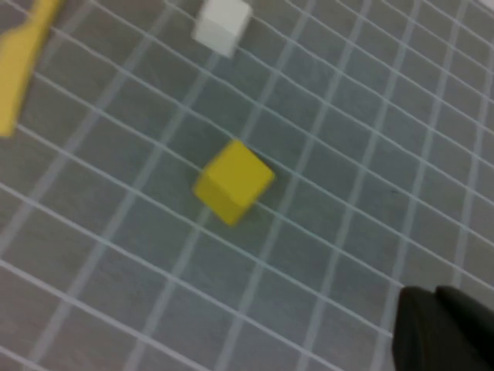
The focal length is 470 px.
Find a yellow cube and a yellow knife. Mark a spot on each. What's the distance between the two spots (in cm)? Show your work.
Yellow cube: at (233, 180), depth: about 29.5 cm
Yellow knife: at (19, 58), depth: about 31.3 cm
Gap across the image: about 16.4 cm
Depth gap = 31.3 - 29.5 = 1.8 cm
Distance = sqrt(gap across the image^2 + depth gap^2) = sqrt(16.4^2 + 1.8^2) = 16.5 cm
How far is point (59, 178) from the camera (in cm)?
29.5
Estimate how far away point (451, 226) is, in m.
0.386
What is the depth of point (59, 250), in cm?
28.0
